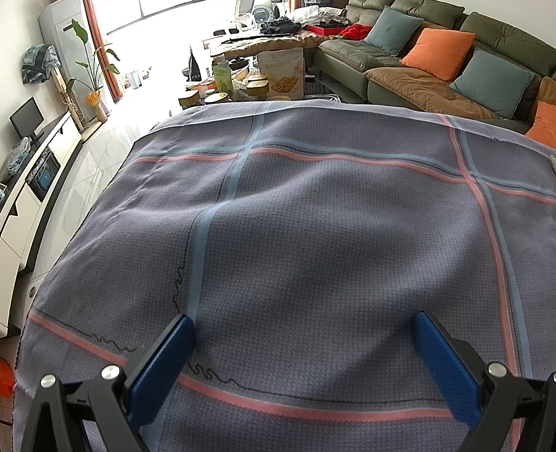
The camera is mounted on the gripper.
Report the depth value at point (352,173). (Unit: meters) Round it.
I'd estimate 0.15 m.
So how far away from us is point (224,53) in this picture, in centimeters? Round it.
Somewhere near 167 cm.
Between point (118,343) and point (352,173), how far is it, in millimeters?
Around 161 mm.
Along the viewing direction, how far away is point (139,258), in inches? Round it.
I'd estimate 5 in.
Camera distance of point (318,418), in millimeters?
It's about 79 mm away.
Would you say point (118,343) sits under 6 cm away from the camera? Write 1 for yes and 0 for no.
0
